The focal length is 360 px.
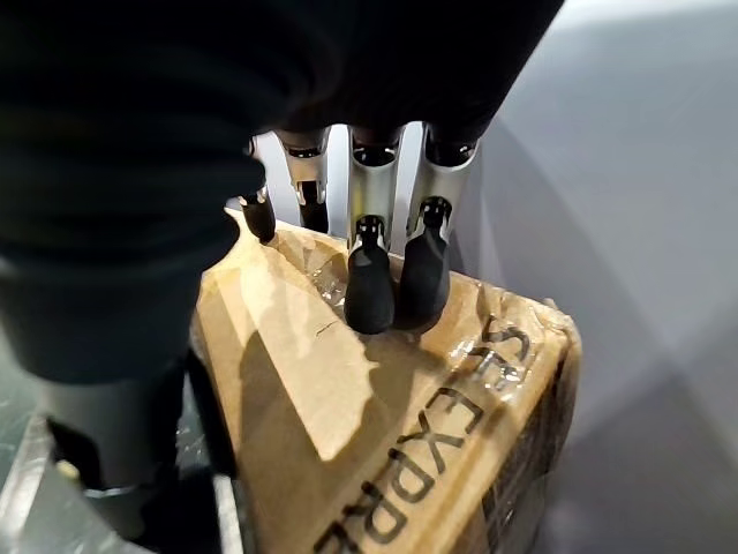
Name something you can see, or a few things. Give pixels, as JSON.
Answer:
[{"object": "carton", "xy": [381, 404]}]

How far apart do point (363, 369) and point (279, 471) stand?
38 millimetres

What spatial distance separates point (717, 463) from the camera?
0.121 meters

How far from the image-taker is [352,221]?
12.5 centimetres

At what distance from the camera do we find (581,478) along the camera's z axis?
135 millimetres

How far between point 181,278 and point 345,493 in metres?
0.072

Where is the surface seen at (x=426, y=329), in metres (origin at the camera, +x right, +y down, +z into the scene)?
(0.024, 0.011, 0.119)

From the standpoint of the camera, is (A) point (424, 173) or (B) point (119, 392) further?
(A) point (424, 173)

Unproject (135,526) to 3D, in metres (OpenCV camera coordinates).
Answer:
(-0.053, 0.057, 0.090)

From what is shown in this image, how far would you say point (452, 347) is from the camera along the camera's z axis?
4.45 inches

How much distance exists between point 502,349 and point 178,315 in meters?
0.088

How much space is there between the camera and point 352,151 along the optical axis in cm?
11.2

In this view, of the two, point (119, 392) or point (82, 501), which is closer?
point (119, 392)

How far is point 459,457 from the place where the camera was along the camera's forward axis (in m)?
0.094

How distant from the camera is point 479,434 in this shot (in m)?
0.096

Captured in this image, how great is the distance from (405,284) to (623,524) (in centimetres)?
11.3

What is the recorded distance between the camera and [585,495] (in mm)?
133
